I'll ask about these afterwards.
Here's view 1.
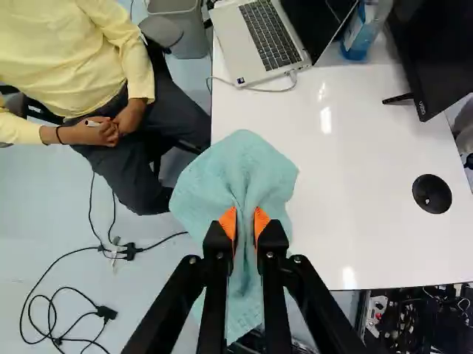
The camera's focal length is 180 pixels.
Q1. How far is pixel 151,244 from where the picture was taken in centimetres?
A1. About 115.9 centimetres.

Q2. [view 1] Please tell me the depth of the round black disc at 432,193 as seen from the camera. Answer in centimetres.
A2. About 38.6 centimetres.

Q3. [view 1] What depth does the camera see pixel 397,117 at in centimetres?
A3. About 43.7 centimetres.

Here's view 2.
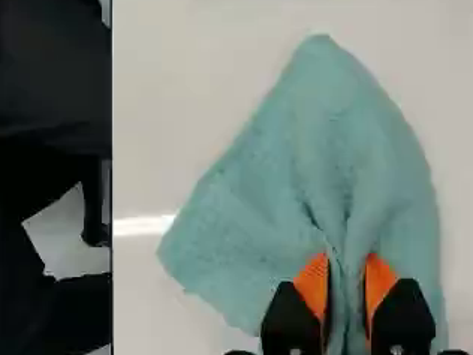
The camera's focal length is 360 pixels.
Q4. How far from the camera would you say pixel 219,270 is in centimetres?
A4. About 20.8 centimetres.

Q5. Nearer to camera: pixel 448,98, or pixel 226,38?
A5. Pixel 448,98.

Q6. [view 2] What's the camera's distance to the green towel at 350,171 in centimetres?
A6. About 18.9 centimetres.

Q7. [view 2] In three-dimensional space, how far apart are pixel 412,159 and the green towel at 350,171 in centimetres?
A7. About 4.0 centimetres.

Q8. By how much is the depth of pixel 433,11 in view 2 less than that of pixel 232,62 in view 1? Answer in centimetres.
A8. 26.1 centimetres.

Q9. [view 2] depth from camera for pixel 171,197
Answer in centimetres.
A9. About 26.0 centimetres.

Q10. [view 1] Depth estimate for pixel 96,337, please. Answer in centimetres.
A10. About 104.4 centimetres.

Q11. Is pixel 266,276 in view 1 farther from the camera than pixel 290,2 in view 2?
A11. No.

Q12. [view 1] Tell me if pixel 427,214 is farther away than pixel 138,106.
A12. No.

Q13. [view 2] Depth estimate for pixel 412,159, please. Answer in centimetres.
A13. About 19.2 centimetres.

